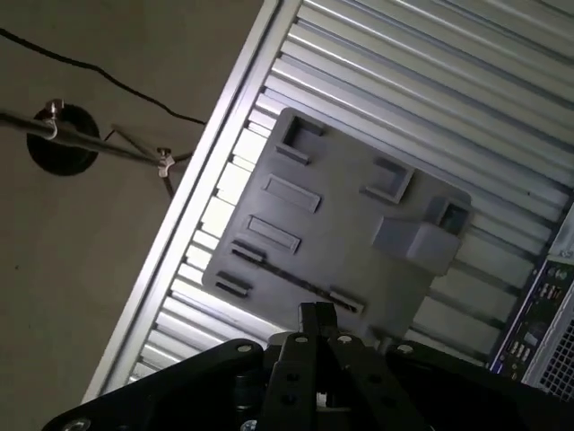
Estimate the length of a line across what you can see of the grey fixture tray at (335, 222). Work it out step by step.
Actual span ≈ 21.6 cm
Edge pixels: (241, 195), (429, 285)
Span in pixels = sqrt((429 - 241)^2 + (285 - 195)^2) = 208 px
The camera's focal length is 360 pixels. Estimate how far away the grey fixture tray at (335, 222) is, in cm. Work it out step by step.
Depth = focal length * actual span / span in pixels = 360 * 21.6 / 208 = 37.4 cm
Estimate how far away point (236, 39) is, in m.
1.13
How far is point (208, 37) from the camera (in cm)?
113.7
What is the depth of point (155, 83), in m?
1.15
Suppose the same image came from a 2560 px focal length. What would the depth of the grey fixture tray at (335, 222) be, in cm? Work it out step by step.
Depth = focal length * actual span / span in pixels = 2560 * 21.6 / 208 = 265.8 cm
